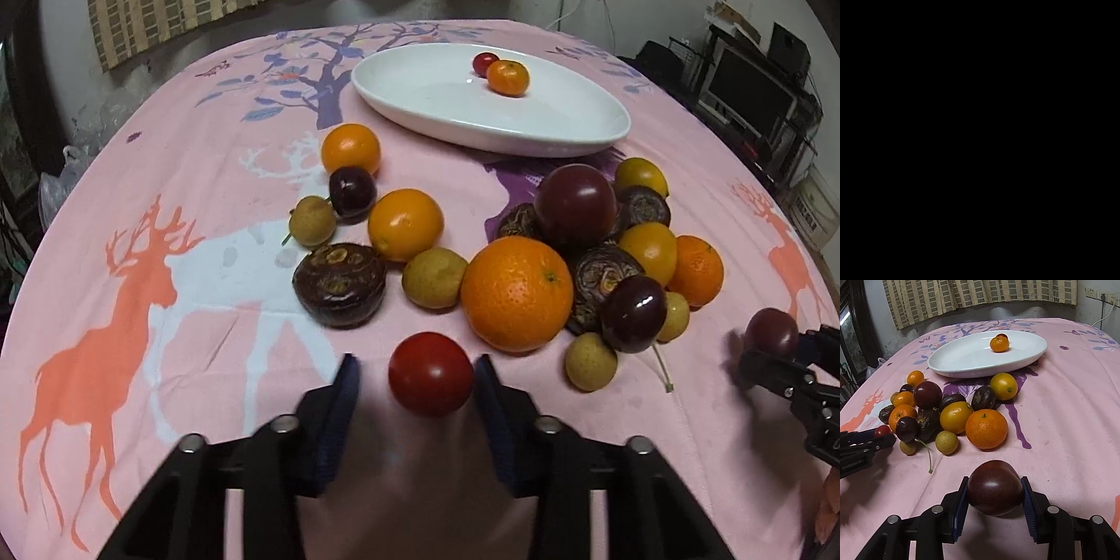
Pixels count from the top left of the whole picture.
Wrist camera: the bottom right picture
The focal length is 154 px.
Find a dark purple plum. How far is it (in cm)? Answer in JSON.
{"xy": [994, 488], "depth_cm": 9.7}
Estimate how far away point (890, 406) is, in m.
0.224
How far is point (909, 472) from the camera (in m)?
0.157
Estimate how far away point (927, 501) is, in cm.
13.6
